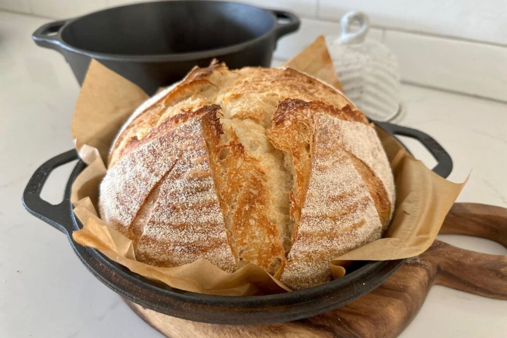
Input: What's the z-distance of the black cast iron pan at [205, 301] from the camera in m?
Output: 0.400
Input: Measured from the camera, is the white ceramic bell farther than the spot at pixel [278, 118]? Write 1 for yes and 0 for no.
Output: 1
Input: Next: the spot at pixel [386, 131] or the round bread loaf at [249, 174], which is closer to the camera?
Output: round bread loaf at [249, 174]
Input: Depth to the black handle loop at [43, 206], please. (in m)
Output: 0.471
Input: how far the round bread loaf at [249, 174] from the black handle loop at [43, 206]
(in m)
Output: 0.163
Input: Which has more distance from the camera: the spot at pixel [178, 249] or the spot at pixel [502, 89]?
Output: spot at pixel [502, 89]
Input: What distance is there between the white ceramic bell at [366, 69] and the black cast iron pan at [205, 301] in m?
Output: 0.368
